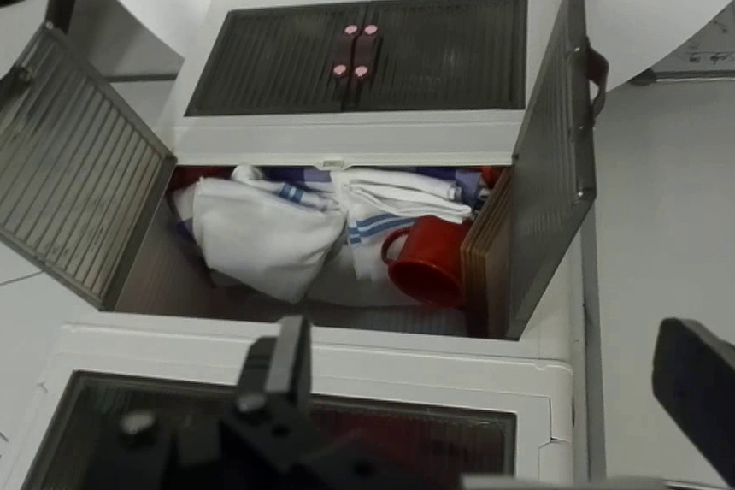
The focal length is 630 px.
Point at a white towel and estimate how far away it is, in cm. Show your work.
Location: (263, 238)
Opposite edges: (192, 222), (325, 258)
Span in pixels = √((325 − 192)² + (258 − 222)²) = 138 px
Real span ≈ 16.0 cm
Depth = focal length × real span / span in pixels = 630 × 16.0 / 138 = 73.0 cm
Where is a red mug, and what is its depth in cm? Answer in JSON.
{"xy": [423, 272], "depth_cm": 68.2}
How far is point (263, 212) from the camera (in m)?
0.70
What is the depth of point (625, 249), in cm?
88.2
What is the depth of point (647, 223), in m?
0.90
